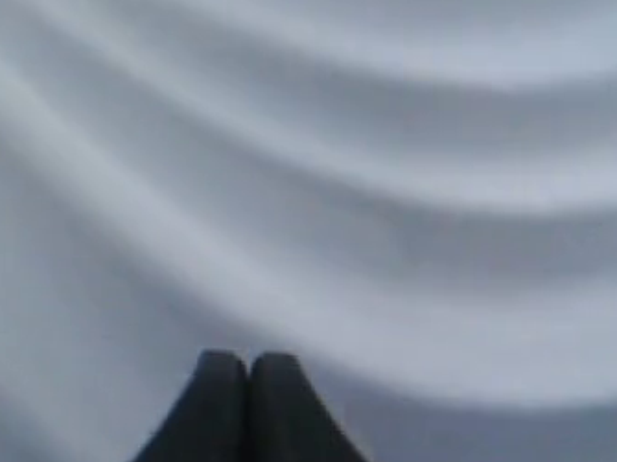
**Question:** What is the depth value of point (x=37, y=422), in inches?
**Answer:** 41.4 in

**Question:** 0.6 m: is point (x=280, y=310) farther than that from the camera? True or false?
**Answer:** true

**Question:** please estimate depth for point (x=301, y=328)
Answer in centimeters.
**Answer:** 111.5 cm

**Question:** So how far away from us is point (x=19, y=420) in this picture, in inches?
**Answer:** 41.3 in

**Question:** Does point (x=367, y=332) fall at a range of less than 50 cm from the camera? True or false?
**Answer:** false

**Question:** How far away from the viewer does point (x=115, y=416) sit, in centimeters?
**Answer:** 107.3 cm

